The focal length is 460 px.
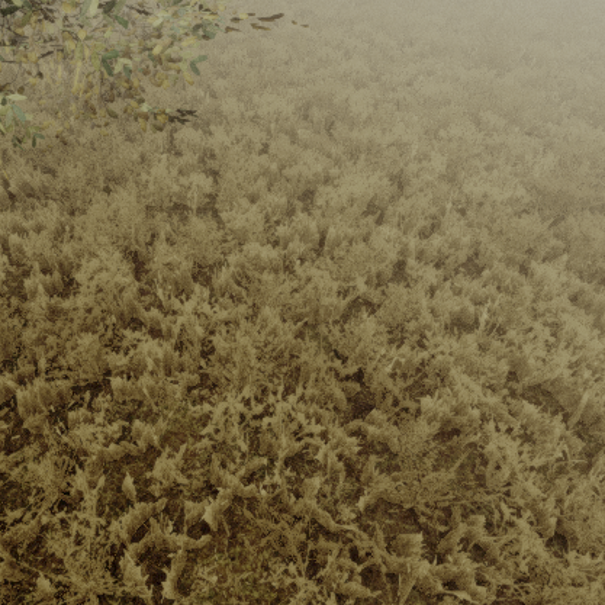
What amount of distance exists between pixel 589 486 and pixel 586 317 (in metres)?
1.78

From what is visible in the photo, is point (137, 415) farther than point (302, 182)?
No

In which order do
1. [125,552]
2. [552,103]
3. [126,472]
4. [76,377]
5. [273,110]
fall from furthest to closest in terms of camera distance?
[552,103], [273,110], [76,377], [126,472], [125,552]

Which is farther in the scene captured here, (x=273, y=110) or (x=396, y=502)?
(x=273, y=110)

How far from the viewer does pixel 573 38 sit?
11425mm

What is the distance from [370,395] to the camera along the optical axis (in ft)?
14.9

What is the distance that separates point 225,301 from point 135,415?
1.47 metres

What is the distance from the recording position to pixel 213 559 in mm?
3440

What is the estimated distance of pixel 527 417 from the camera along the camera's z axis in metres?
4.49

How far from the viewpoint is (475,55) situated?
10.6 meters

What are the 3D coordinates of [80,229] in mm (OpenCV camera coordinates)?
(-2458, -803, 4815)

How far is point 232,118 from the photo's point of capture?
6899 millimetres

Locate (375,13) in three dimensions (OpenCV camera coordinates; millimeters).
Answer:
(1765, -7153, 11175)

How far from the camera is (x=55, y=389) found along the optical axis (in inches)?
148

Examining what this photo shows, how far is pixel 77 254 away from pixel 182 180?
65.4 inches

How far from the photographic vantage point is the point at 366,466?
388 cm

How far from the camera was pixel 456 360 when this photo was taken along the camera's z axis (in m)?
4.60

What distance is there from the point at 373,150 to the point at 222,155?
87.6 inches

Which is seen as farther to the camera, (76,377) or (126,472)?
(76,377)

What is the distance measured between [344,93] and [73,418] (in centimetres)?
639

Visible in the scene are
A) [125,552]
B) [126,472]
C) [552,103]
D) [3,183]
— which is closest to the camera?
[125,552]

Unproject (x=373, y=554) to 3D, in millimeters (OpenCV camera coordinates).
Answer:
(454, 1695, 3411)

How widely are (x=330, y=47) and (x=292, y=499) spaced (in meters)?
9.08
